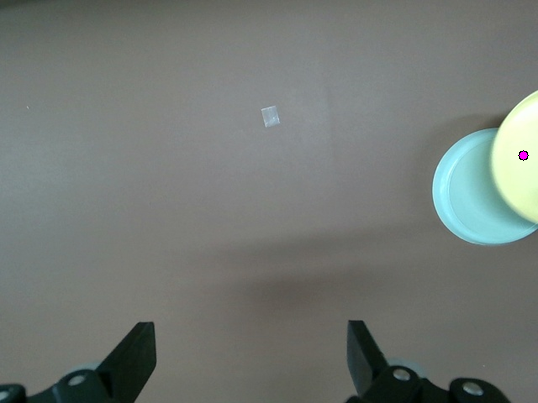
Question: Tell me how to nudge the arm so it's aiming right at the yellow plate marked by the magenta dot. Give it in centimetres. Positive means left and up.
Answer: [-31.4, 10.2]

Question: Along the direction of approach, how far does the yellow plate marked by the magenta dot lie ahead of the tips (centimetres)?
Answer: 23.7

